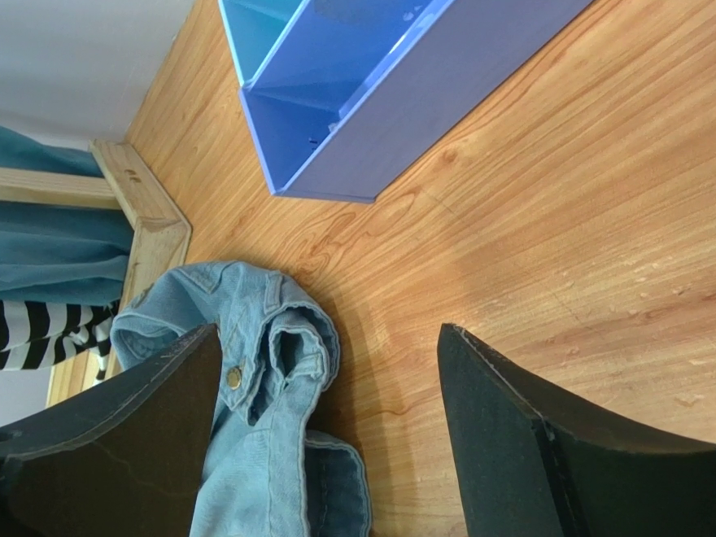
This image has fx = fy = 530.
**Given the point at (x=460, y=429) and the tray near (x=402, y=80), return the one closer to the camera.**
the point at (x=460, y=429)

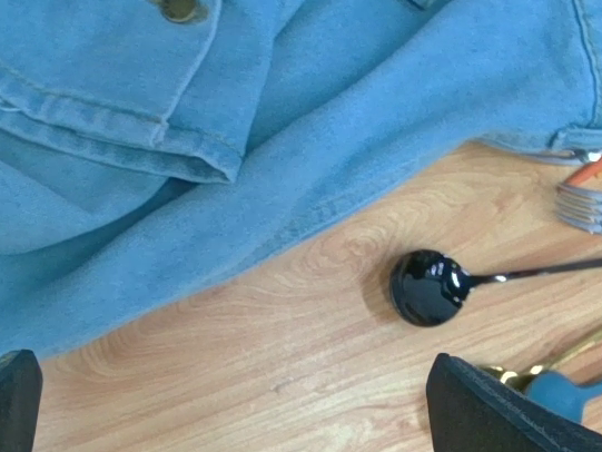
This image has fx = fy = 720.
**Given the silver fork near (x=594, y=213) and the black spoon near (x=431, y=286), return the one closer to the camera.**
the black spoon

